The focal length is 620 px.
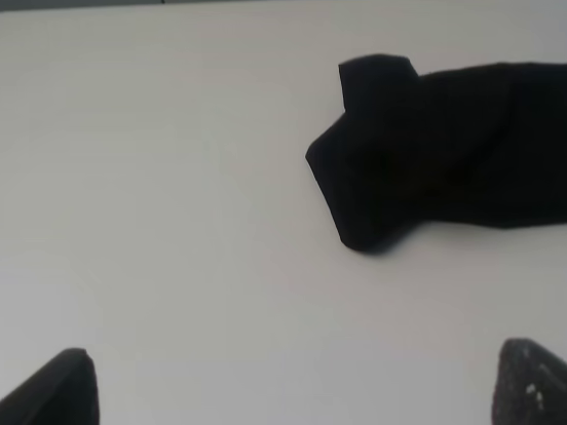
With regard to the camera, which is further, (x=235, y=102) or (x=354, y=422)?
(x=235, y=102)

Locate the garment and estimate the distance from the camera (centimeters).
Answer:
(452,150), 50.7 centimeters

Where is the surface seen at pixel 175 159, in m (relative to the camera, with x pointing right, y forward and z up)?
(-0.092, 0.528, 0.045)

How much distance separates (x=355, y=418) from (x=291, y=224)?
158 millimetres

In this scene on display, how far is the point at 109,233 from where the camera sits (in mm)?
477

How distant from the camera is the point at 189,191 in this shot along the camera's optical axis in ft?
1.666

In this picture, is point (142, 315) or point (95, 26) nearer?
point (142, 315)

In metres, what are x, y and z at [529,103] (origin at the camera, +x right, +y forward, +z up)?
(0.208, 0.539, 0.093)

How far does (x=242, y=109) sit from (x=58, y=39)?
20.8cm

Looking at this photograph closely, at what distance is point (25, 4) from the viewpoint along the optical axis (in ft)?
2.529

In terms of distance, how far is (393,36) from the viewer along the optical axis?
65.0 centimetres

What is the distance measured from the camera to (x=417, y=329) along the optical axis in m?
0.442

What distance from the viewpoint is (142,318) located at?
434 mm

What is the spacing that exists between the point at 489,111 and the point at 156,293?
0.310m

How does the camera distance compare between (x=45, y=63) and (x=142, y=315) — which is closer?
(x=142, y=315)

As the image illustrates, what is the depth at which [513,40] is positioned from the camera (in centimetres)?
65.4

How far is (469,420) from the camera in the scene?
1.326ft

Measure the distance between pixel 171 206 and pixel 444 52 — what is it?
32.7 centimetres
